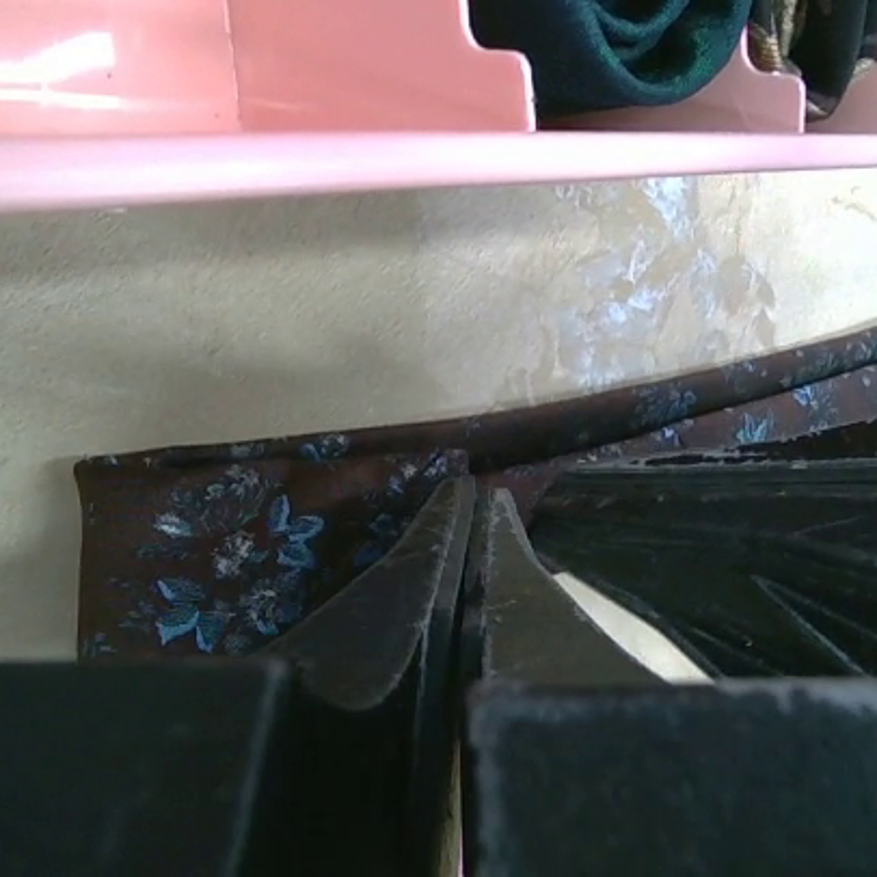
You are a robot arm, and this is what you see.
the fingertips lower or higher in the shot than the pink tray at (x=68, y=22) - lower
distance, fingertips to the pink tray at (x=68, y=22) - 10 cm
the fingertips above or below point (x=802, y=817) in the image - above
